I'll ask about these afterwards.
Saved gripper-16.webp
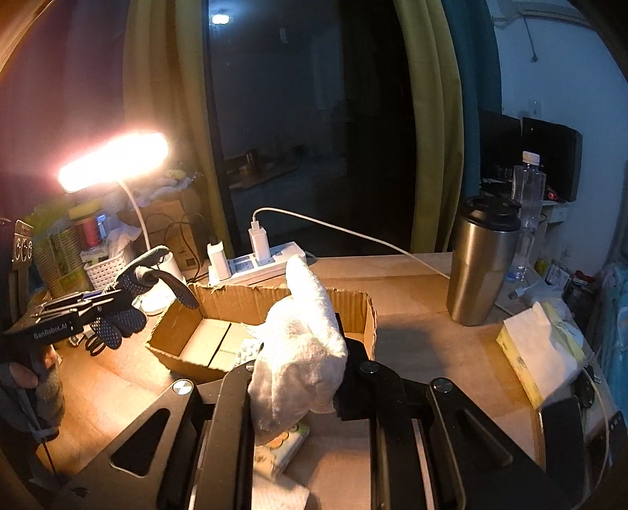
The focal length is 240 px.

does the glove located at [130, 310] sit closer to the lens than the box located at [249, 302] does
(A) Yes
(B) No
A
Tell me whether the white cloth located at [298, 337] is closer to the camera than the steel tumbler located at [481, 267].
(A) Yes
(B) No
A
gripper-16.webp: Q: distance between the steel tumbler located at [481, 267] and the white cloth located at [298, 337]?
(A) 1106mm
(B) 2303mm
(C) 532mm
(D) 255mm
D
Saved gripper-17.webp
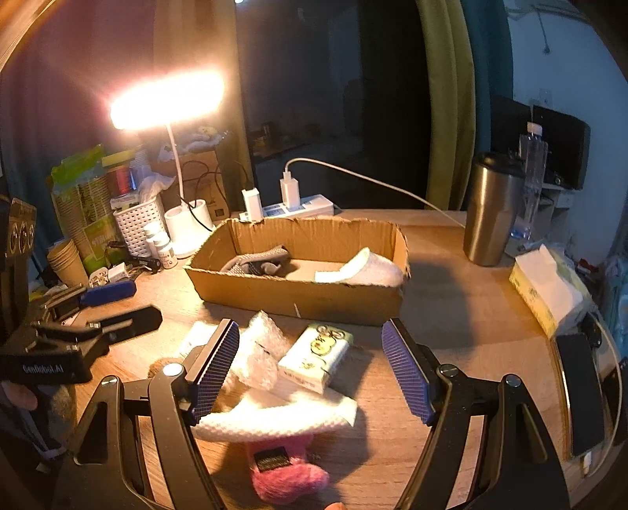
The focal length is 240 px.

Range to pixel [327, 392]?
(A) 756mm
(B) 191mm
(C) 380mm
B
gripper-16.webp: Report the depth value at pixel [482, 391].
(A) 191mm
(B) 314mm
A
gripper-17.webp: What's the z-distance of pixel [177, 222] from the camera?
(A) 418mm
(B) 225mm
A
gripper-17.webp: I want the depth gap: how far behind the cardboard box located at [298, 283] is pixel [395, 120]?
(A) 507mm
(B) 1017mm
A
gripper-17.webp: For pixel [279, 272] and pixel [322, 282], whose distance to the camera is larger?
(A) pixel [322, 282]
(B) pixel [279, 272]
B
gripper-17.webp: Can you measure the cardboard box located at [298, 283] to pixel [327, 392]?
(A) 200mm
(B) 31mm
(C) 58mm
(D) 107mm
D
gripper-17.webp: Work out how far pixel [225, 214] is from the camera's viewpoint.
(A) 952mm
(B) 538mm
B
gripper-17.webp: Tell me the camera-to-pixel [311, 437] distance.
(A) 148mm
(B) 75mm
A
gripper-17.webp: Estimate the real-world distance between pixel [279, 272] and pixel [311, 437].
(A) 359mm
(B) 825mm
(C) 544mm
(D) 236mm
D
